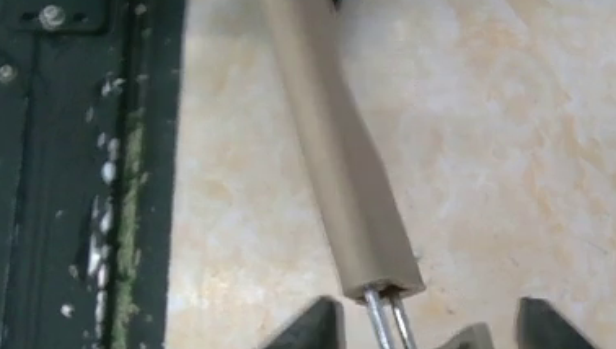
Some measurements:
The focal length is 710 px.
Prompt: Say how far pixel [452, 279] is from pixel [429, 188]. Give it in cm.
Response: It comes to 6.4 centimeters.

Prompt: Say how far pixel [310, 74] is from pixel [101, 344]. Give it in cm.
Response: It comes to 38.7 centimeters.

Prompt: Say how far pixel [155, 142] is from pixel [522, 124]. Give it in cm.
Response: It comes to 25.6 centimeters.

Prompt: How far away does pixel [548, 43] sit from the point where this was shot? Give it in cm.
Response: The camera is 48.3 centimeters from pixel [548, 43].

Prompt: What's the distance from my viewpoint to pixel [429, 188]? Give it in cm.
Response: Roughly 47.5 centimeters from the viewpoint.

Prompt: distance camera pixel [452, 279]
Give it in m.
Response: I'd say 0.458 meters.

